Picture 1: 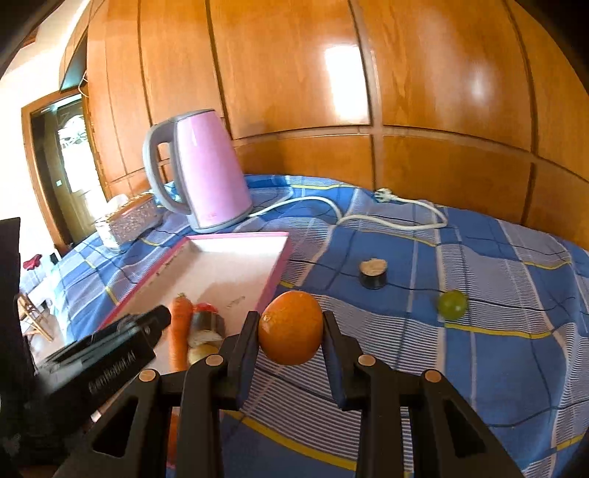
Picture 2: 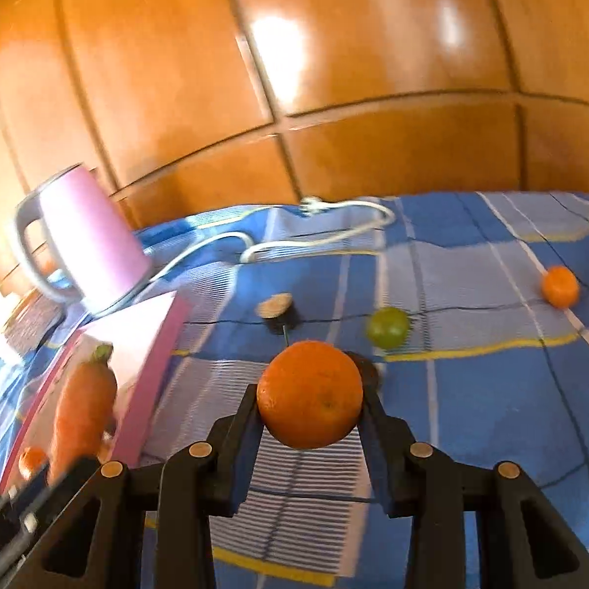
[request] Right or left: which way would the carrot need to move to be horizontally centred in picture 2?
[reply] right
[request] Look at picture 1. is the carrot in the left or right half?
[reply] left
